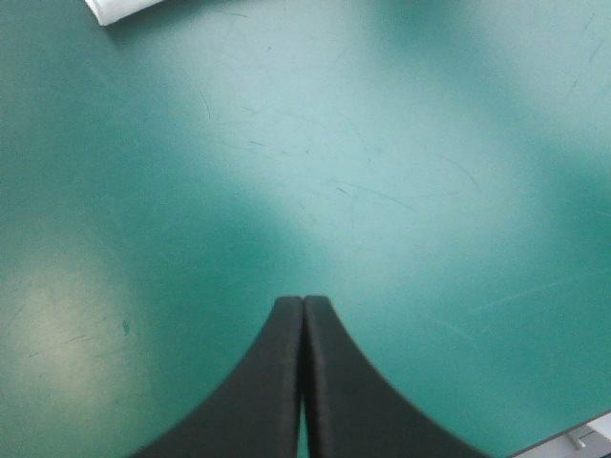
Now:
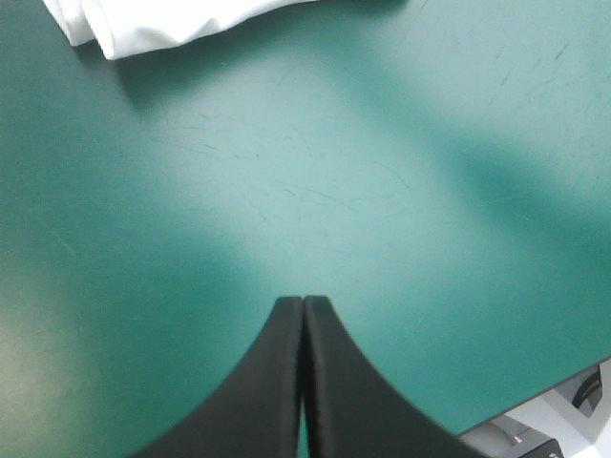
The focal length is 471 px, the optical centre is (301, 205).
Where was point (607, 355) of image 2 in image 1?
out of view
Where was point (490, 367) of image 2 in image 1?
[558, 379]
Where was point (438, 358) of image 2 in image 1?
[502, 369]
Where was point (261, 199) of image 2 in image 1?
[311, 199]
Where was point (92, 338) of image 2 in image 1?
[139, 344]
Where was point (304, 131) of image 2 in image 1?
[358, 122]
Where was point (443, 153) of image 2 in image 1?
[516, 143]
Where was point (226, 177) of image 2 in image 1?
[274, 176]
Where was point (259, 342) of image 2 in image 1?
on the gripper
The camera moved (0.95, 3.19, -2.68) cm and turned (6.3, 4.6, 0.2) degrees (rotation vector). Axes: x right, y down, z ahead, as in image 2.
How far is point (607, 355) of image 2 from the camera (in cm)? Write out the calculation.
Match in image 1: out of view, so can't triangulate
Estimated depth ≈ 35.1 cm
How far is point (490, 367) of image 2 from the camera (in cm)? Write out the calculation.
Match in image 1: (558, 379)
Lens distortion: small
Without the rotation = (558, 379) rotated by (-6.3, -4.6, -0.2) degrees = (522, 431)
Disparity in y = 431 - 367 = 64 px
Pixels from centre = 431 - 205 = 226 px
Depth = (focal length * move down - pixels from centre * move ahead) / disparity = (471 * 3.19 - 226 * (-2.68)) / 64 = (1502.49 - (-605.68)) / 64 = 2108.17 / 64 = 32.9 cm
